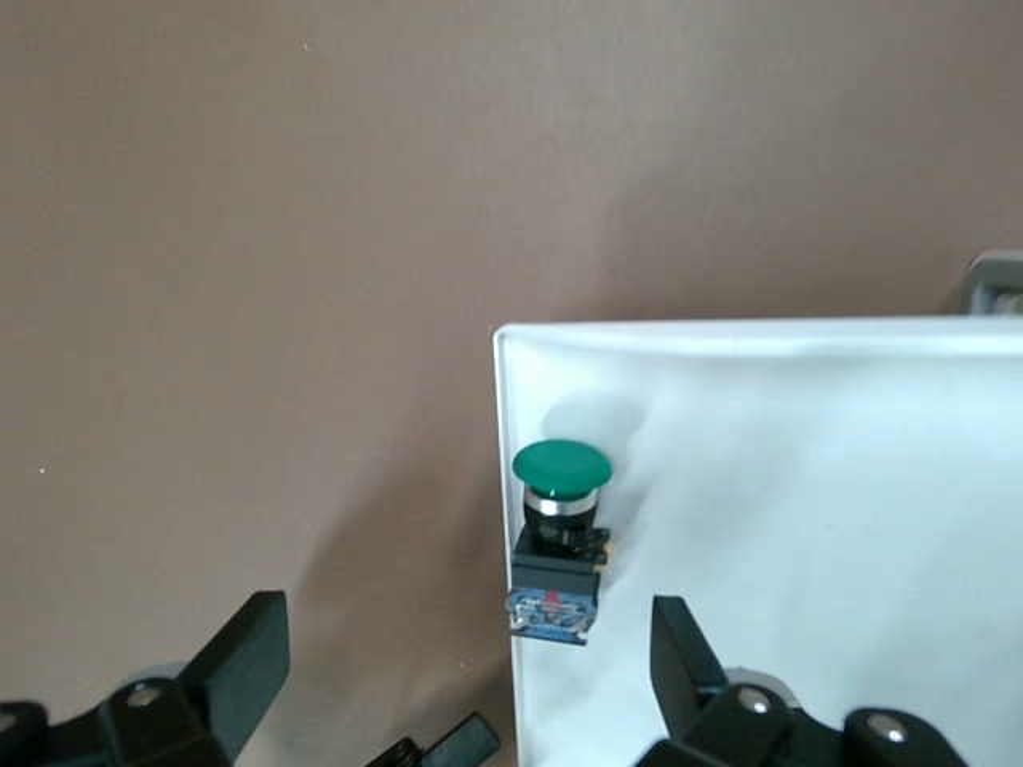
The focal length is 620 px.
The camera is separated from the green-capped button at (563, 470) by 23.5 cm.
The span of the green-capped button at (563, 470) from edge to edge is 3.7 cm.
